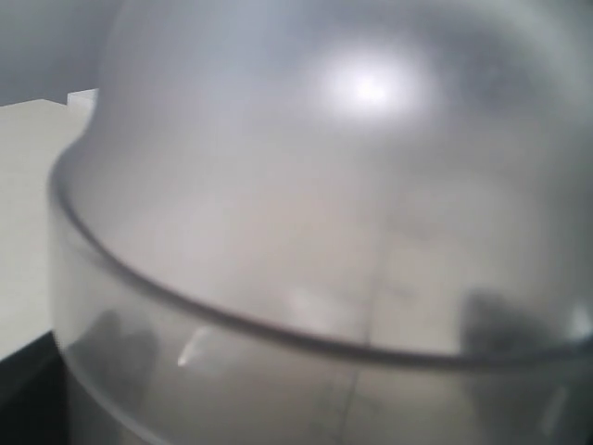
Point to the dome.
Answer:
(324,185)

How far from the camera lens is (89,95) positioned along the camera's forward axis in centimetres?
63.3

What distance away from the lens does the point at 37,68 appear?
113.8 centimetres
